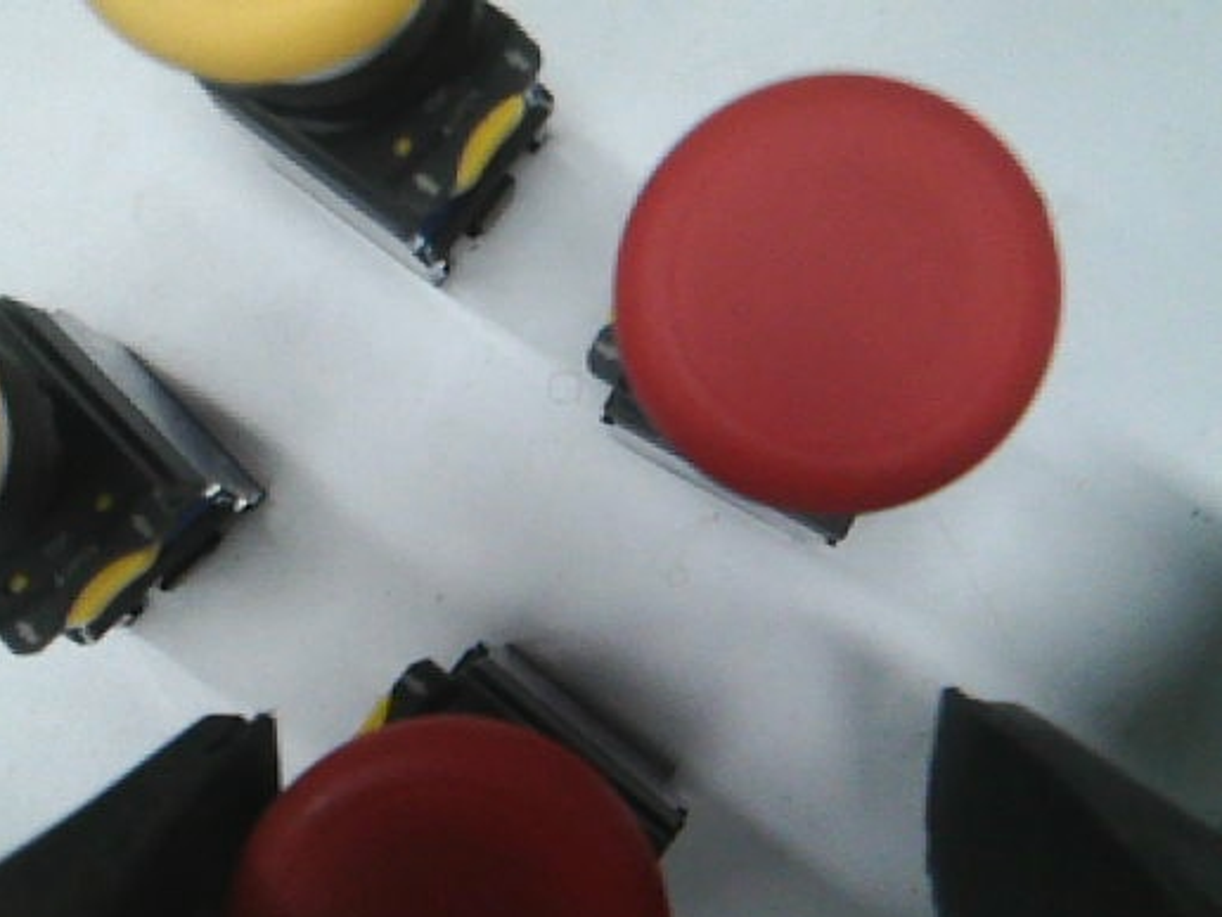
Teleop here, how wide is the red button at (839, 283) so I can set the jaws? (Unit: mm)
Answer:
38 mm
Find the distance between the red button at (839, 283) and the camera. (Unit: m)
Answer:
0.099 m
